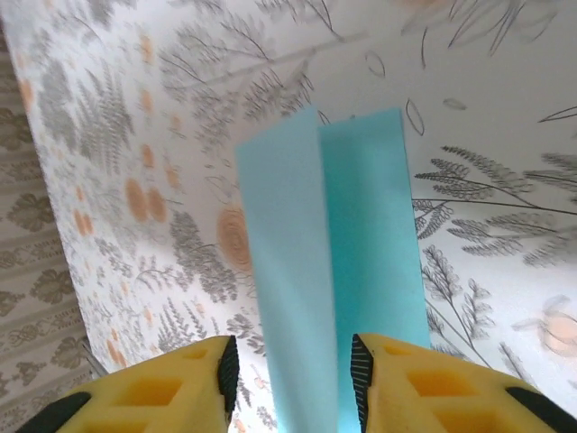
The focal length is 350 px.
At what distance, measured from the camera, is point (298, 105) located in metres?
0.156

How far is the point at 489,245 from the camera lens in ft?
0.377

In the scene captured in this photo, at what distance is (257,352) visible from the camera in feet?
0.768

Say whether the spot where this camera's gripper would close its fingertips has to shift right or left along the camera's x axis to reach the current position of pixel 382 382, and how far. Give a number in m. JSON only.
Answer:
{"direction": "right", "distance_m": 0.017}

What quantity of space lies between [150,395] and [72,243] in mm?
549

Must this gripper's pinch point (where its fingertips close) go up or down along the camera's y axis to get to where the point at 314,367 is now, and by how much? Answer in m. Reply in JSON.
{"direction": "down", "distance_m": 0.043}

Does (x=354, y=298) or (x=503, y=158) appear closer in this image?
(x=503, y=158)

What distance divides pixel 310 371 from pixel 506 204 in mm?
129

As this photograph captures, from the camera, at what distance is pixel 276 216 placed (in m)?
0.181

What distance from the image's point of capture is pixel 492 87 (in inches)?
4.06

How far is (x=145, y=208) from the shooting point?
11.93 inches

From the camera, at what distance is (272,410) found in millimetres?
239

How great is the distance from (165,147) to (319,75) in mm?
148

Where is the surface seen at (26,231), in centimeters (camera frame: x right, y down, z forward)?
(-45.9, 2.6, 60.3)

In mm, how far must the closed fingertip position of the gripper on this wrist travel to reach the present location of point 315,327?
85

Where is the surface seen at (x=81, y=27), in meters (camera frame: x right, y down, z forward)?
(-0.184, -0.165, 0.305)

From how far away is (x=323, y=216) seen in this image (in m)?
0.156

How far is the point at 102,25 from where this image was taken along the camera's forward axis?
275 mm

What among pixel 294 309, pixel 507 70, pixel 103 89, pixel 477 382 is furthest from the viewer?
pixel 103 89

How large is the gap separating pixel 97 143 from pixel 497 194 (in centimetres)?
35.7

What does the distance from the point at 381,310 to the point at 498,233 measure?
0.196 ft

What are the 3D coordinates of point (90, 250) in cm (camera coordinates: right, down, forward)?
(-26.9, 4.6, 46.8)

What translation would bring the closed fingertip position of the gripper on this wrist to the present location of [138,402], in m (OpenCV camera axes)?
(-0.031, 0.001, -0.025)

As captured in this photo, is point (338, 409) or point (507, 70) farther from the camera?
point (338, 409)

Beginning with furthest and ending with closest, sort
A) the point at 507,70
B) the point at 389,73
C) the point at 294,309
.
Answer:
the point at 294,309 > the point at 389,73 > the point at 507,70

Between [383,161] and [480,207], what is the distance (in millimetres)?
38

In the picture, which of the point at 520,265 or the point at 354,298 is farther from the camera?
the point at 354,298
